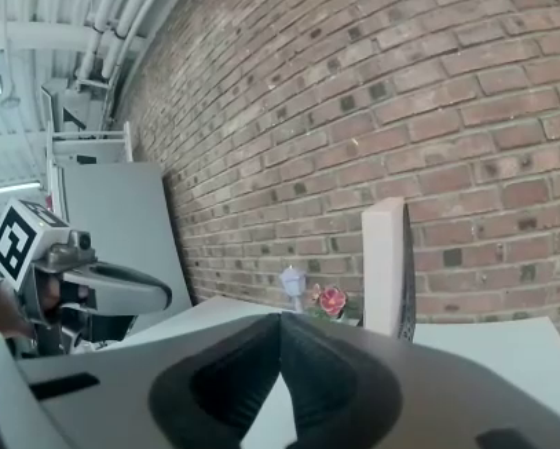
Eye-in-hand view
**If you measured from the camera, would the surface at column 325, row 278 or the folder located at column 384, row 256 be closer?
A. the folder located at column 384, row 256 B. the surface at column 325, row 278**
A

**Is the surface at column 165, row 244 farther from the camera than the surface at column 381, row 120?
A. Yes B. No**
A

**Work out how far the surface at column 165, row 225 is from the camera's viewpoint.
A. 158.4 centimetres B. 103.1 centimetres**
B

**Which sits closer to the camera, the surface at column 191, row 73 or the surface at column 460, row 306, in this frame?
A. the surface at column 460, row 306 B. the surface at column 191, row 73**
A

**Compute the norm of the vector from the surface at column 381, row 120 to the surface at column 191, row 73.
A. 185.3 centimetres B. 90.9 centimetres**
B

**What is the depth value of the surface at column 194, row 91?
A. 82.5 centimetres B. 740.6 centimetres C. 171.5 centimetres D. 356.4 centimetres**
A

